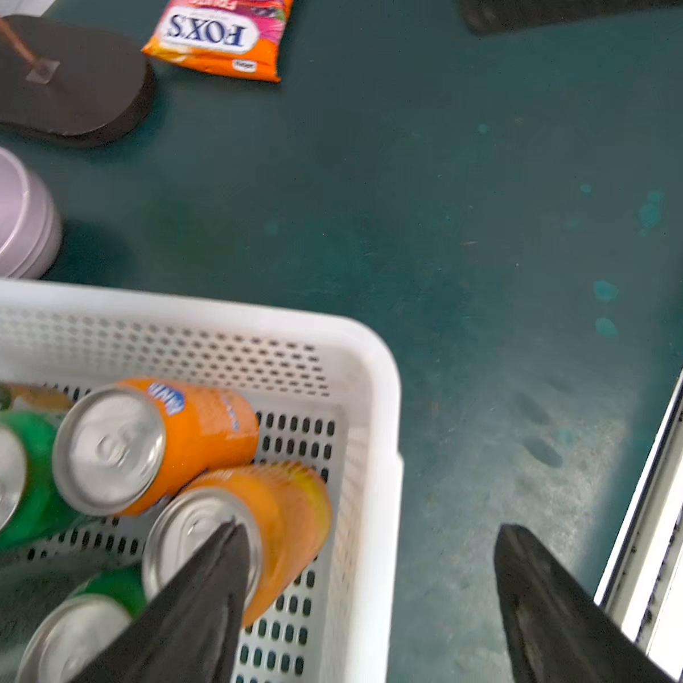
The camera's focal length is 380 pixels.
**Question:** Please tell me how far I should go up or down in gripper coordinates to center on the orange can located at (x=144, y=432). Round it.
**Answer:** The TCP, moving up or down in the end effector's frame to center on the orange can located at (x=144, y=432), needs to go 1 inch down.

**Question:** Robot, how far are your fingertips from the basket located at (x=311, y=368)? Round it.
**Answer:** The gap between the jaw tips and the basket located at (x=311, y=368) is about 5 inches.

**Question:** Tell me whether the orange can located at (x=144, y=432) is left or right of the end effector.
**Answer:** Relative to my fingers, the orange can located at (x=144, y=432) is on my left.

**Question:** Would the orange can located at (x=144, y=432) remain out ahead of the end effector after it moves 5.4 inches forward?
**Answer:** No

